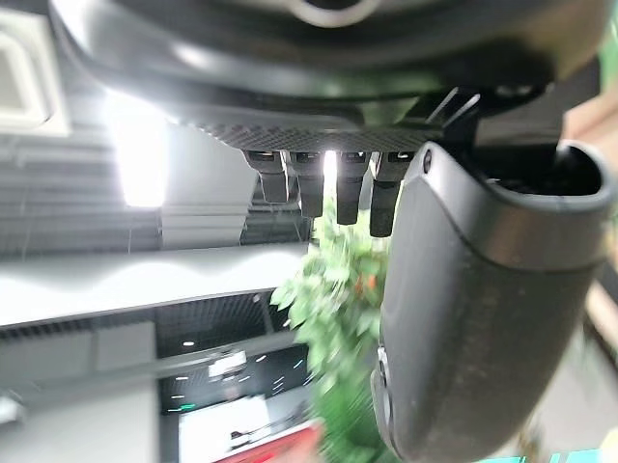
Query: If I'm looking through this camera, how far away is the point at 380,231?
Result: ~16.2 centimeters
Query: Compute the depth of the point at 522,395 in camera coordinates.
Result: ~6.9 centimeters
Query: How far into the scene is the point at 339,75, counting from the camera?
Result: ~4.9 centimeters
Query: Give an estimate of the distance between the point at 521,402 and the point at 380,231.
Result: ~10.4 centimeters
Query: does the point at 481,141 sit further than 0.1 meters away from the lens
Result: no
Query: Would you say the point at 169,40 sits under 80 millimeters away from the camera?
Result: yes
